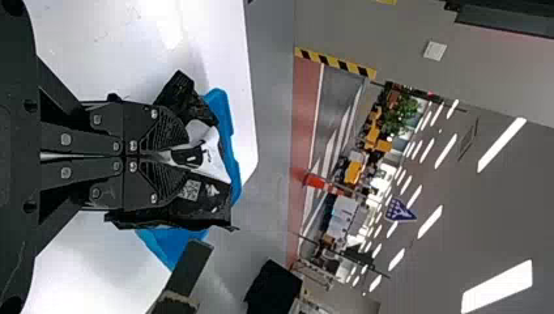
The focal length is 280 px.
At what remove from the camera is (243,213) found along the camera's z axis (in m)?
3.135

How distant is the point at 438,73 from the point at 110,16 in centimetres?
235.3

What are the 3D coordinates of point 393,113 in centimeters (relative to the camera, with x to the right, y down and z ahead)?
(406.7, -149.4, 984.4)

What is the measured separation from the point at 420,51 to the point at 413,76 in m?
0.204

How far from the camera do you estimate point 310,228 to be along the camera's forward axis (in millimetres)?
7054

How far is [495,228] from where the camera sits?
11.375ft

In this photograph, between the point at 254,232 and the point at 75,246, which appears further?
the point at 254,232

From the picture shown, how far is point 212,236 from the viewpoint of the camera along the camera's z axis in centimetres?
262.3

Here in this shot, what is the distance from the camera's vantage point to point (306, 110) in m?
3.745

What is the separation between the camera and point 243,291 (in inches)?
165.61

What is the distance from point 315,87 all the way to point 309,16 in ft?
4.472

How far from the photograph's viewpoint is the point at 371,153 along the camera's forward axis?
9.711m

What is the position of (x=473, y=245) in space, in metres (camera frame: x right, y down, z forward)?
(2.640, 1.203, 3.768)

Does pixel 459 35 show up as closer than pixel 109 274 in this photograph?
No

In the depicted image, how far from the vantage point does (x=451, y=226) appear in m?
4.589

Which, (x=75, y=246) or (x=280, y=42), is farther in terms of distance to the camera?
(x=280, y=42)

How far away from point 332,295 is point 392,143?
5.531m

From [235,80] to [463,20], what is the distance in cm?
130.8

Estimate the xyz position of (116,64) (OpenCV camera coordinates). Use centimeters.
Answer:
(-20.7, -11.8, 36.2)

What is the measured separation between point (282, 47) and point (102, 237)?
91.51 inches

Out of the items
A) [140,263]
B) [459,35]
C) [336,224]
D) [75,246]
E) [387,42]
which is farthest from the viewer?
[336,224]

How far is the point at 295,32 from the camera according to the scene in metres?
2.511

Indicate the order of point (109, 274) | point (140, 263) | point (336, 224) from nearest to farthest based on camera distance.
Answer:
point (109, 274), point (140, 263), point (336, 224)
